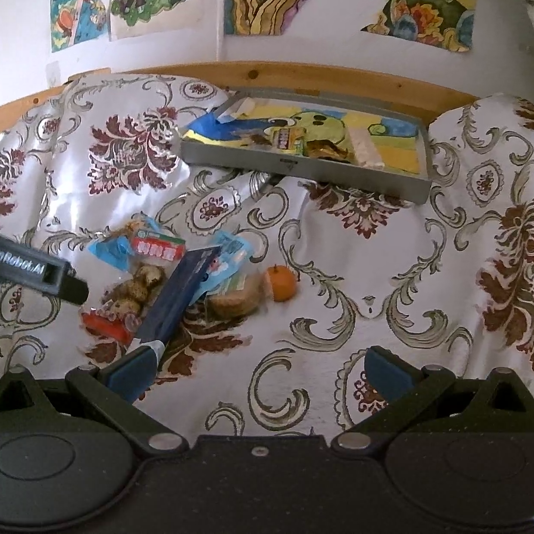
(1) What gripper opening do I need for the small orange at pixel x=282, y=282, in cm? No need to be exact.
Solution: 3 cm
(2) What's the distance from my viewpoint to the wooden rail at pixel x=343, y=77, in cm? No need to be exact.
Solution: 52 cm
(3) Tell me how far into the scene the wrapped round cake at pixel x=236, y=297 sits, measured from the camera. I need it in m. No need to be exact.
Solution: 0.29 m
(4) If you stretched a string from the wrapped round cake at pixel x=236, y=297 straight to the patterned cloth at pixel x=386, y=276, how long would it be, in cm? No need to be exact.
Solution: 16 cm
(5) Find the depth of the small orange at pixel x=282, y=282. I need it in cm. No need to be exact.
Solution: 31 cm
